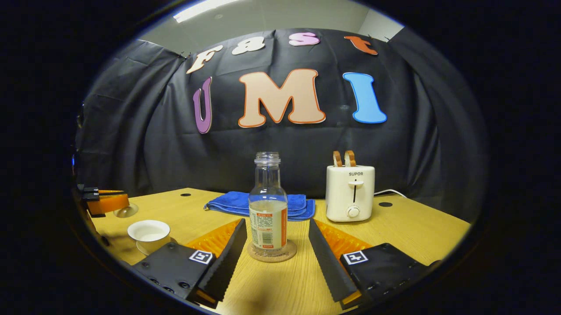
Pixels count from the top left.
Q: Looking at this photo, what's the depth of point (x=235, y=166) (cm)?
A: Approximately 61.8cm.
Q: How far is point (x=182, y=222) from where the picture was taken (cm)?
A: The depth is 28.7cm.
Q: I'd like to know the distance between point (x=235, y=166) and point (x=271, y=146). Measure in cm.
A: ~20.4cm
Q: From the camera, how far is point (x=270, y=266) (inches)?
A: 6.5in from the camera.
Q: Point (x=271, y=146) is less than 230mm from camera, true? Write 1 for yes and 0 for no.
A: 0
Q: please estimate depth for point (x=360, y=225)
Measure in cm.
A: 27.4cm or so.
